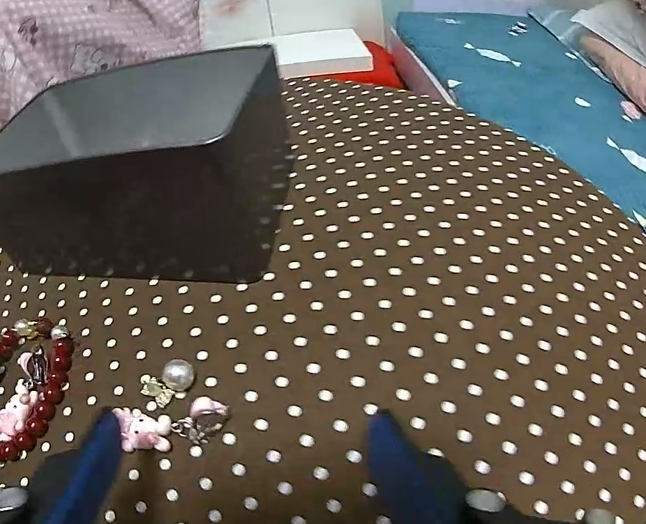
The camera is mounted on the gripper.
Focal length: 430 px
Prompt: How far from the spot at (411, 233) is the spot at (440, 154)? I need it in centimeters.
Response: 6.9 cm.

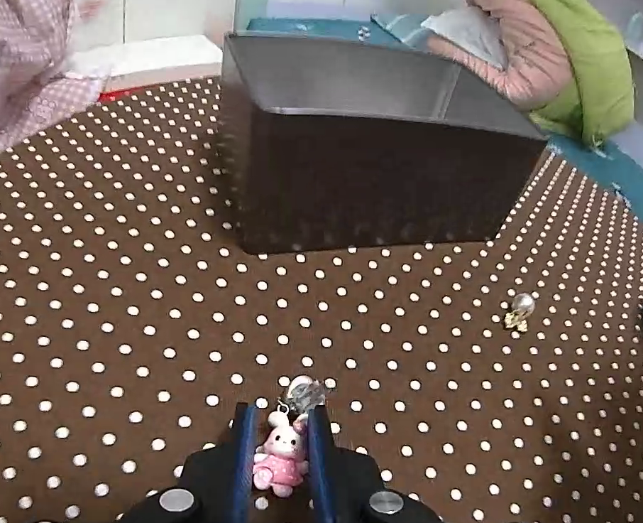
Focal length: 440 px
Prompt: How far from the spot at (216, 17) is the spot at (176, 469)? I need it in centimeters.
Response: 150.6 cm.

